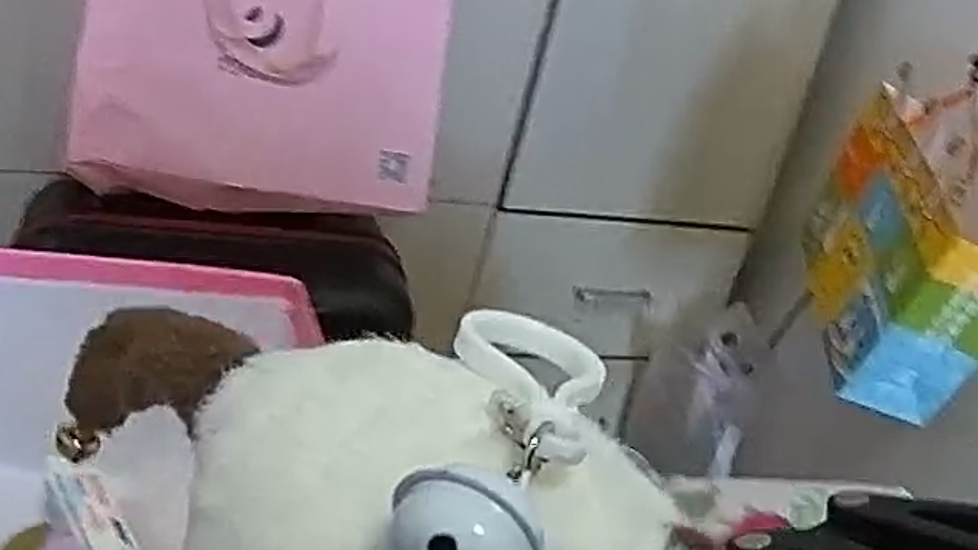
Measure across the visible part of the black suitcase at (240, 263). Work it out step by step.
Physical size ≈ 35.0 cm
Edges: (16, 234), (408, 286)
Size in the image = √((408 − 16)² + (286 − 234)²) = 395 px
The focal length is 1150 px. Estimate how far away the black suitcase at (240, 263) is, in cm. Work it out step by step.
Distance = focal length × physical size / size in the image = 1150 × 35.0 / 395 = 101.9 cm
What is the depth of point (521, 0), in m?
1.119
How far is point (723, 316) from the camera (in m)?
1.392
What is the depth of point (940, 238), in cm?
90.6
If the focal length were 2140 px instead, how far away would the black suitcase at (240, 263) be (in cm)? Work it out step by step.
Distance = focal length × physical size / size in the image = 2140 × 35.0 / 395 = 189.6 cm
